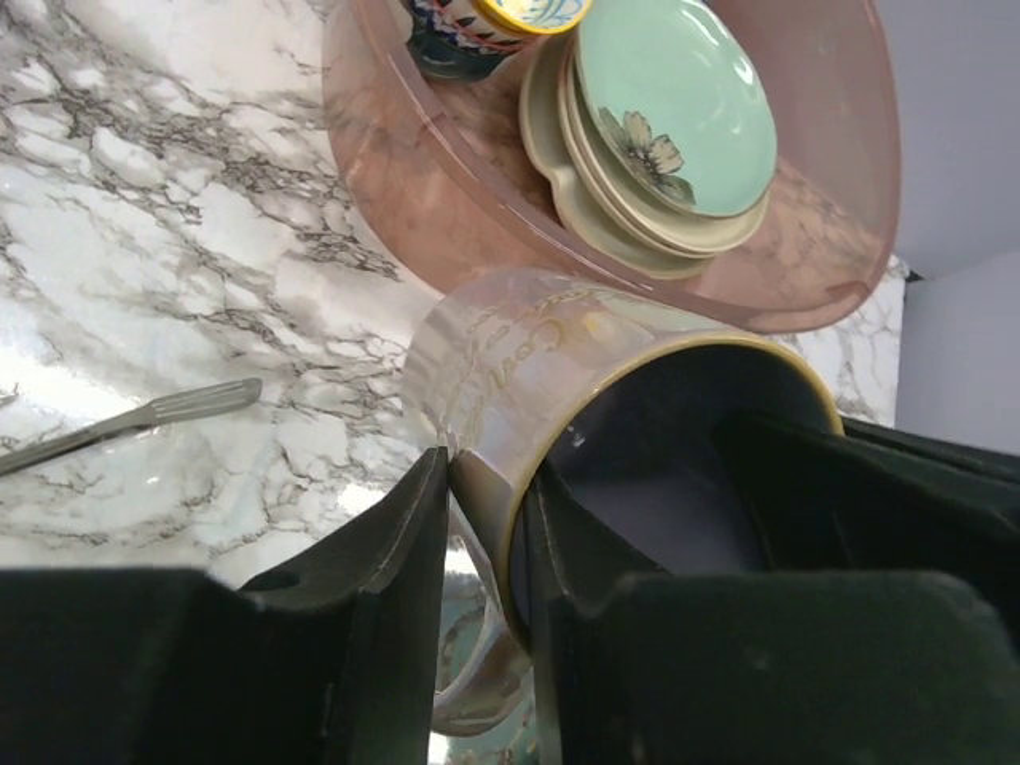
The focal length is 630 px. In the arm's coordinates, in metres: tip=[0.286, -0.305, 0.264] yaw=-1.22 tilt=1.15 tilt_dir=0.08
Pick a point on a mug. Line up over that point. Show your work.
Mug: pixel (600, 381)
Going straight down, the gripper lands at: (280, 497)
Gap right in the picture ~ 0.002 m
Gap up in the picture ~ 0.013 m
Picture right, in the arm's axes = (cos(yaw), sin(yaw)) = (cos(-1.22), sin(-1.22)) = (0.344, -0.939)
Picture up, in the arm's axes = (-sin(yaw), cos(yaw)) = (0.939, 0.344)
Move = gap right * picture right + gap up * picture up = 0.002 * (0.344, -0.939) + 0.013 * (0.939, 0.344) = (0.013, 0.003) m
Goal = tip + move = (0.286, -0.305) + (0.013, 0.003) = (0.299, -0.302) m
Length of the move = sqrt(0.013**2 + 0.003**2) = 0.013 m
Lined up before moving (within 0.02 m)? 0.013 < 0.02, so yes
